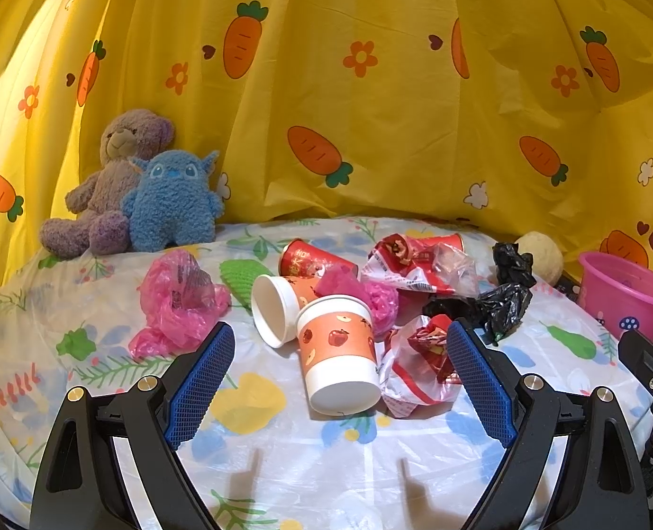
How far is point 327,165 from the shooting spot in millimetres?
601

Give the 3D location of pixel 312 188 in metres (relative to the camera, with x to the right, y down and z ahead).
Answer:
(-0.032, -0.168, 0.619)

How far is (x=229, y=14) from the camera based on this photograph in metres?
0.386

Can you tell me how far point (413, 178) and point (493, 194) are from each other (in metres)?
0.189

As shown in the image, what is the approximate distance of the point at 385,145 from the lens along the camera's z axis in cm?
53.0

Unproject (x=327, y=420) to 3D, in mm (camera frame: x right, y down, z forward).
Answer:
(-1, 122, 202)

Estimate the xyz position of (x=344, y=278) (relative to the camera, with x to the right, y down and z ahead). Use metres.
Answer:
(0.017, 0.012, 0.265)

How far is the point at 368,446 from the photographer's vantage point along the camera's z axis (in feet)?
0.592

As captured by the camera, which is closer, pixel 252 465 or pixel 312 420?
pixel 252 465

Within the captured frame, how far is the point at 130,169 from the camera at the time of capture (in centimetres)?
50.0

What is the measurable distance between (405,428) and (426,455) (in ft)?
0.099

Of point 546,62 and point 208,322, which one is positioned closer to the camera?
point 208,322

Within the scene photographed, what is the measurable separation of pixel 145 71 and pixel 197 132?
25.7 cm

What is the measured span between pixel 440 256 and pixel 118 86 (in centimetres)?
79.6

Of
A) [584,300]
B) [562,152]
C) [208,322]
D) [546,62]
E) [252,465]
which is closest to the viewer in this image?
[252,465]

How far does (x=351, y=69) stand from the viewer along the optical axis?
497 millimetres

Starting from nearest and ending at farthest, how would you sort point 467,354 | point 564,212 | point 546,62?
point 467,354, point 546,62, point 564,212

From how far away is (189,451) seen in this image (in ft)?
0.531

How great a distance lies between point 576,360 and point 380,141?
50.8 cm

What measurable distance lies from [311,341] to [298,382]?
0.050 metres

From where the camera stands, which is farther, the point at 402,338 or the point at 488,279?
the point at 488,279

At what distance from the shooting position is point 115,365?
0.211 metres

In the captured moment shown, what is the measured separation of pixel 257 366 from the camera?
0.252 m
